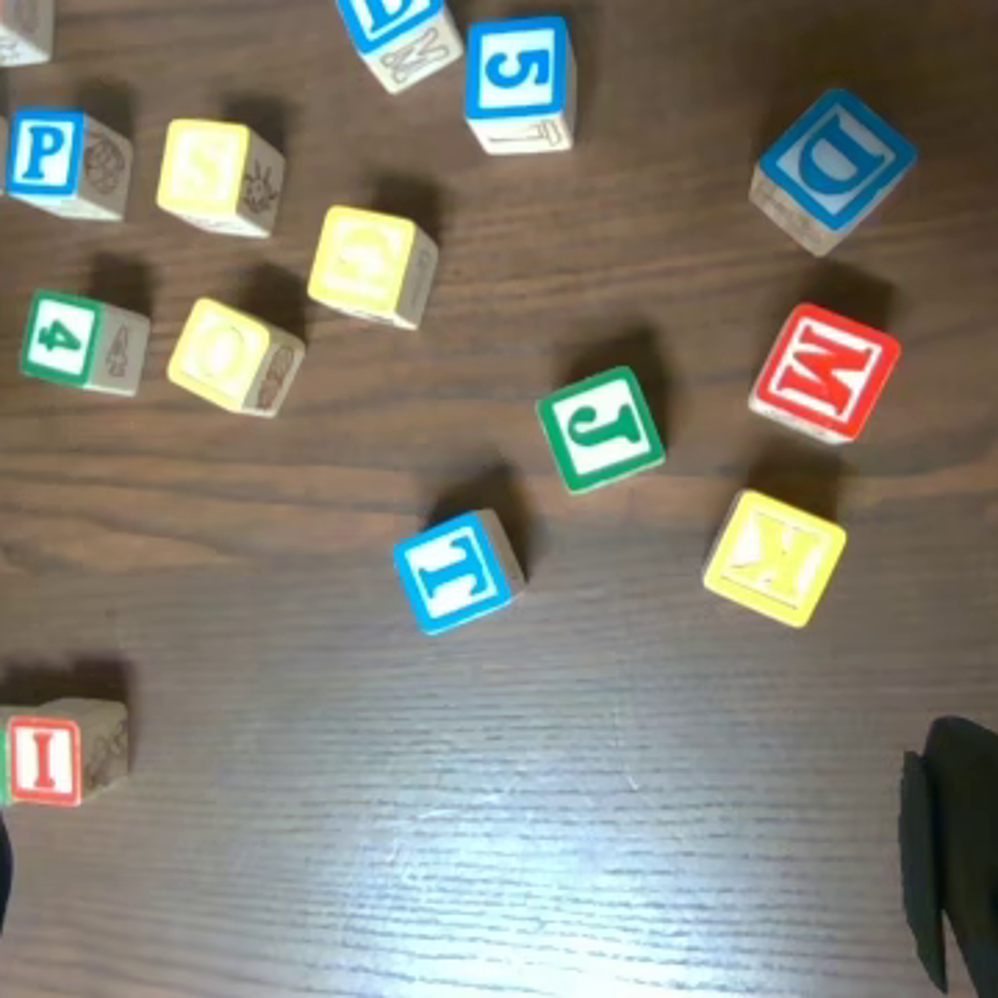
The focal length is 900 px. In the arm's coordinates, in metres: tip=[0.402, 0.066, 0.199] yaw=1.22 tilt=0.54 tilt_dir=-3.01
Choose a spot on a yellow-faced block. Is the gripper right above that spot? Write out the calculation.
Yellow-faced block: pixel (780, 544)
Spot straight below the gripper: (599, 630)
Offset right in the picture ≈ 0.052 m
Offset up in the picture ≈ 0.029 m
Picture right, in the arm's axes = (cos(yaw), sin(yaw)) = (cos(1.22), sin(1.22)) = (0.344, 0.939)
Picture up, in the arm's axes = (-sin(yaw), cos(yaw)) = (-0.939, 0.344)
Move = offset right · picture right + offset up · picture up = 0.052 · (0.344, 0.939) + 0.029 · (-0.939, 0.344) = (-0.009, 0.059) m
Target = tip + move = (0.402, 0.066) + (-0.009, 0.059) = (0.393, 0.125) m
Distance to move = √((-0.009)² + 0.059²) = 0.060 m
Lined up (within 0.02 m)? 0.060 ≥ 0.02, so no
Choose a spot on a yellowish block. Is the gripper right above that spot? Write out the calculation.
Yellowish block: pixel (372, 275)
Spot straight below the gripper: (599, 630)
Offset right in the picture ≈ -0.067 m
Offset up in the picture ≈ 0.112 m
Picture right, in the arm's axes = (cos(yaw), sin(yaw)) = (cos(1.22), sin(1.22)) = (0.344, 0.939)
Picture up, in the arm's axes = (-sin(yaw), cos(yaw)) = (-0.939, 0.344)
Move = offset right · picture right + offset up · picture up = -0.067 · (0.344, 0.939) + 0.112 · (-0.939, 0.344) = (-0.128, -0.024) m
Target = tip + move = (0.402, 0.066) + (-0.128, -0.024) = (0.274, 0.042) m
Distance to move = √((-0.128)² + (-0.024)²) = 0.130 m
Lined up (within 0.02 m)? 0.130 ≥ 0.02, so no
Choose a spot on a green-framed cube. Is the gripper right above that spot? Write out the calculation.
Green-framed cube: pixel (600, 431)
Spot straight below the gripper: (599, 630)
Offset right in the picture ≈ 0.003 m
Offset up in the picture ≈ 0.062 m
Picture right, in the arm's axes = (cos(yaw), sin(yaw)) = (cos(1.22), sin(1.22)) = (0.344, 0.939)
Picture up, in the arm's axes = (-sin(yaw), cos(yaw)) = (-0.939, 0.344)
Move = offset right · picture right + offset up · picture up = 0.003 · (0.344, 0.939) + 0.062 · (-0.939, 0.344) = (-0.057, 0.024) m
Target = tip + move = (0.402, 0.066) + (-0.057, 0.024) = (0.345, 0.090) m
Distance to move = √((-0.057)² + 0.024²) = 0.062 m
Lined up (within 0.02 m)? 0.062 ≥ 0.02, so no
